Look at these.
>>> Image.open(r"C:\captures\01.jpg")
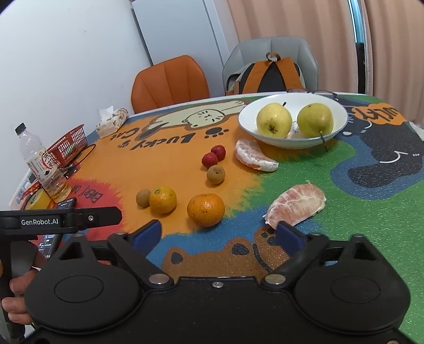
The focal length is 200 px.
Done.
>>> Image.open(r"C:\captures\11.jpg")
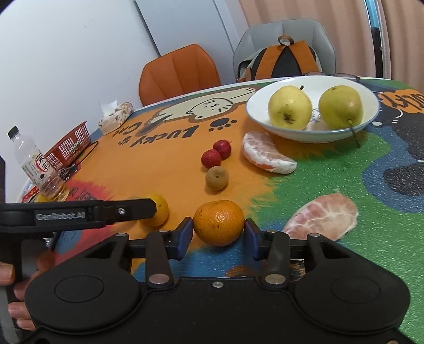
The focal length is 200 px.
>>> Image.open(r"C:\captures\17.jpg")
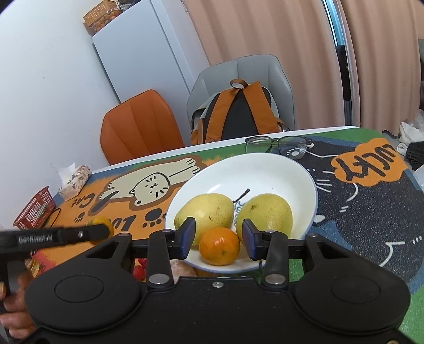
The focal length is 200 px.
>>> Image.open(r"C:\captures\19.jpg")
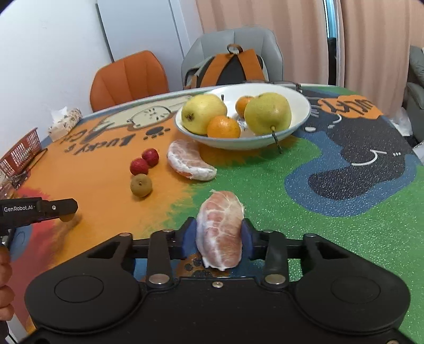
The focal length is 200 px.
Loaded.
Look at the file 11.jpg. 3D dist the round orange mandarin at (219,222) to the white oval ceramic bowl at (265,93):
10.6 in
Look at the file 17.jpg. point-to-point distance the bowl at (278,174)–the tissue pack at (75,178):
26.2 in
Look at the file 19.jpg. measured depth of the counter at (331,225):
6.2 in
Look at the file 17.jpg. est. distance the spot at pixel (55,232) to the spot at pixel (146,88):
44.5 in
